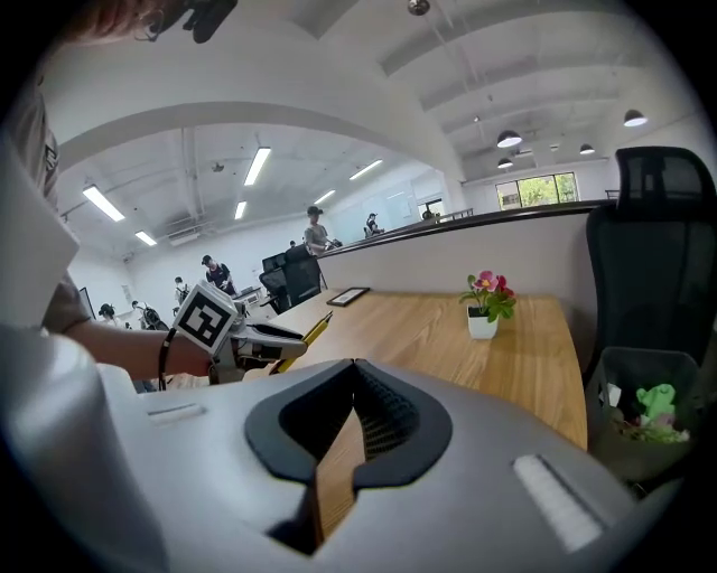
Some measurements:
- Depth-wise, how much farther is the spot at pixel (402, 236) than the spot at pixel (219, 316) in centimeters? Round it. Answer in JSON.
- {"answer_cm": 51}
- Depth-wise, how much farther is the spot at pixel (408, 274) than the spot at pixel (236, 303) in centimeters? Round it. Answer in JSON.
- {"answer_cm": 49}
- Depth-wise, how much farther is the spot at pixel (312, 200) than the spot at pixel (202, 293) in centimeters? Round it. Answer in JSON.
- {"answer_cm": 531}
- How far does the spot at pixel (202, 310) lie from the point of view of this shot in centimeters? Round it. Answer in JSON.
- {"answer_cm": 15}
